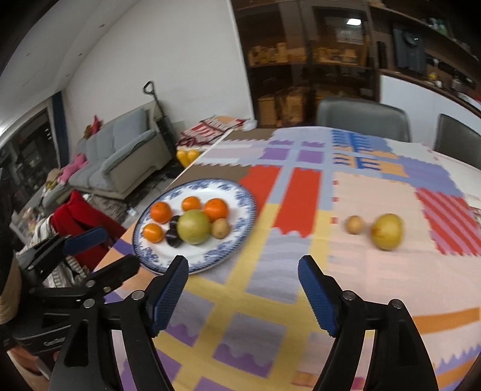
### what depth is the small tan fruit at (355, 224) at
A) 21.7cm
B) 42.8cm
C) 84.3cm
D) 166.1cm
A

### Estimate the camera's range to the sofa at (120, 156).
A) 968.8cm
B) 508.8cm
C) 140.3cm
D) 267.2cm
C

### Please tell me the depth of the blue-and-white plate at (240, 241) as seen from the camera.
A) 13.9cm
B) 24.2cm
B

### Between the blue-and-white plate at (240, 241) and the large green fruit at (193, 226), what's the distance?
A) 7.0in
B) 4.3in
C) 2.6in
C

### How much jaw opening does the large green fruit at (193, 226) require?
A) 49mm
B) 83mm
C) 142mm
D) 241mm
A

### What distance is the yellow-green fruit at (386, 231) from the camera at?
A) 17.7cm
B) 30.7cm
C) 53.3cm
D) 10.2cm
A

